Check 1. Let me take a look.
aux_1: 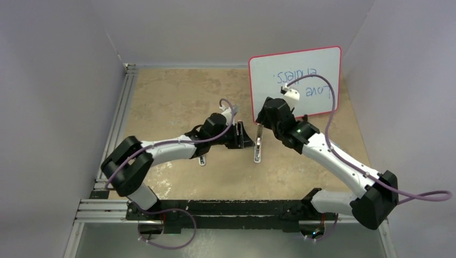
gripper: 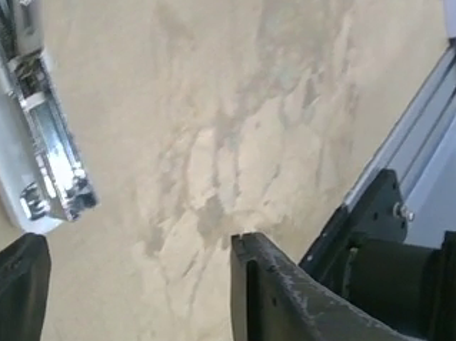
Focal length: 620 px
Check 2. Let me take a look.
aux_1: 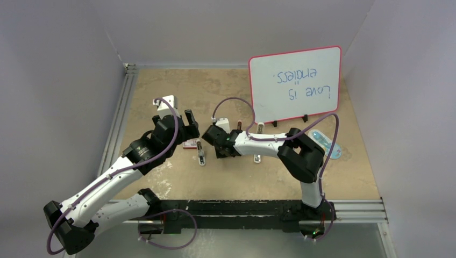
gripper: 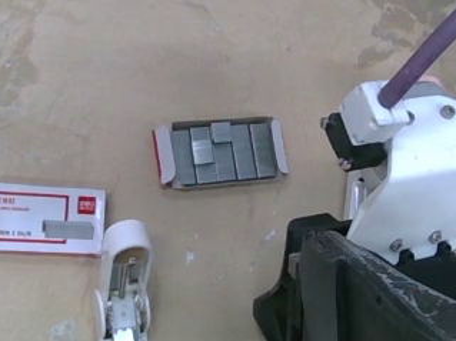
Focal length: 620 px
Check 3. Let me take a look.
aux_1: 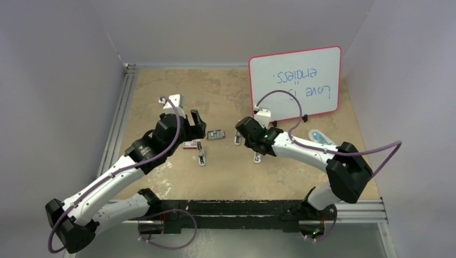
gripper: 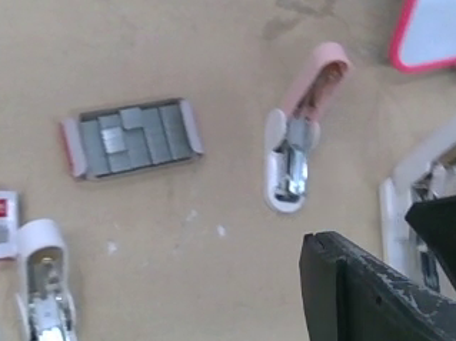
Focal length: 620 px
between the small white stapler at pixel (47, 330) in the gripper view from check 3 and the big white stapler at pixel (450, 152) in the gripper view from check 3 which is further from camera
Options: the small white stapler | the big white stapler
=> the big white stapler
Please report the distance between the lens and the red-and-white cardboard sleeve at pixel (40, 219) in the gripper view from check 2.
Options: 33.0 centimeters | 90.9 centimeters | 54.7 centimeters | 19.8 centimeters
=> 33.0 centimeters
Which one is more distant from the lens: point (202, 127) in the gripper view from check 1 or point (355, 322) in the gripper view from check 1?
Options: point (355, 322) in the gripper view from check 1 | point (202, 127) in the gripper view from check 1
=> point (202, 127) in the gripper view from check 1
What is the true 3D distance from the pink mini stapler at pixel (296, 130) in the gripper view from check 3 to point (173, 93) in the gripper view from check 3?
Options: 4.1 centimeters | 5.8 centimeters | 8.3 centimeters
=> 8.3 centimeters
